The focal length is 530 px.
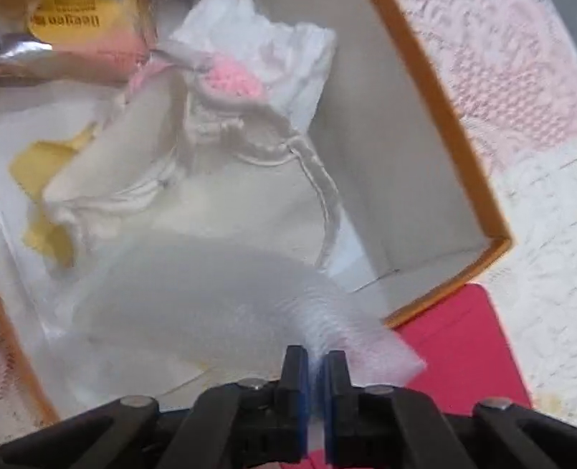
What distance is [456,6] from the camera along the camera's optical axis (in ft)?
1.337

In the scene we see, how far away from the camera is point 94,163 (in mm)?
224

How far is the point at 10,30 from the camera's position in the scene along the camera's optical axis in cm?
24.6

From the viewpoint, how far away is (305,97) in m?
0.283

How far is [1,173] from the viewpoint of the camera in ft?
0.847

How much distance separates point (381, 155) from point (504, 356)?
12.4 cm

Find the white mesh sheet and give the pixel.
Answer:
[213, 305]

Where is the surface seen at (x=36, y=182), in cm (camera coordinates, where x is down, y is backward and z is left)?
(-2.7, -26.3, 13.5)

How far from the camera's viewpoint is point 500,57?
0.416 metres

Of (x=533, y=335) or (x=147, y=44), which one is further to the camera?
(x=533, y=335)

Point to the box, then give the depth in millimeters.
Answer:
(403, 68), 250 millimeters

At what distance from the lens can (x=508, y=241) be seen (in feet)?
0.770

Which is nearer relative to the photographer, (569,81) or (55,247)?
(55,247)

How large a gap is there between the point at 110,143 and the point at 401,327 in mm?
146

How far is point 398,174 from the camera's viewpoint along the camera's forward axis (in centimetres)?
27.7

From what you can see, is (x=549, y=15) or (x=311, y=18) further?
(x=549, y=15)

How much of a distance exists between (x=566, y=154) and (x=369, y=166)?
0.791 feet

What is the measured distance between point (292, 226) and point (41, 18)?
7.01 inches

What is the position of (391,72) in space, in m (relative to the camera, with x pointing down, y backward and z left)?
(-0.082, -0.257, -0.051)
